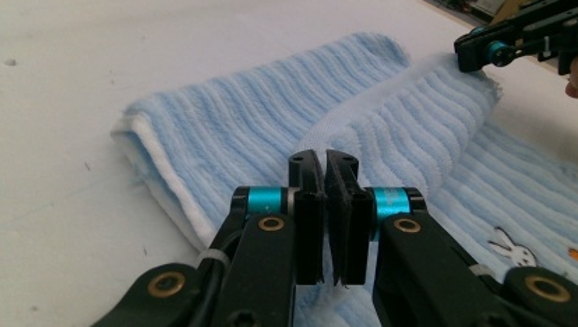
- measured depth of the spot at pixel (515, 207): 0.20 m
- the rabbit at (515, 248) depth value: 0.18 m
- the spot at pixel (162, 74) camera depth: 0.21 m
- the spot at pixel (279, 38) z distance from camera: 0.29 m
- distance camera to the spot at pixel (362, 98): 0.21 m
- closest to lens, the spot at pixel (158, 134) or the spot at pixel (201, 73): The spot at pixel (158, 134)
